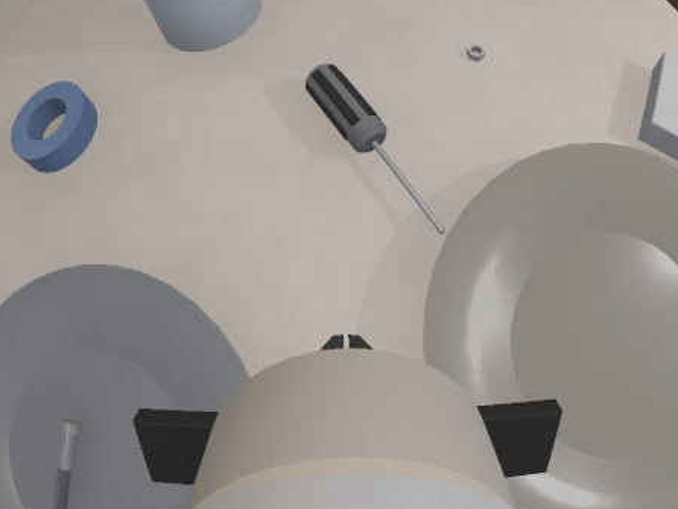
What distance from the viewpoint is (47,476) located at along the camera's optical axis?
0.722 feet

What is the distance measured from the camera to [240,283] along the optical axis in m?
0.249

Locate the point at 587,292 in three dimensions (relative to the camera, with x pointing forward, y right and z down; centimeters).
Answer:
(22.7, 12.3, 1.9)

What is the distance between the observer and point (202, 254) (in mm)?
256

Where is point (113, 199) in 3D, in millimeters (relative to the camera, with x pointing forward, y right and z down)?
(272, -132, -32)

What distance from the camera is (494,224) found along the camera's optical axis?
9.07 inches

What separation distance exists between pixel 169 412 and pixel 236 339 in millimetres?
129

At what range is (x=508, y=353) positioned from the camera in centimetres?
22.2

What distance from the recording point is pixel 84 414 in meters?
0.230

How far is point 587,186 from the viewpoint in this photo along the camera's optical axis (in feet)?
0.771

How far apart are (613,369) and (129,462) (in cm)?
24.3

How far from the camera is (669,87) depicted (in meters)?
0.242
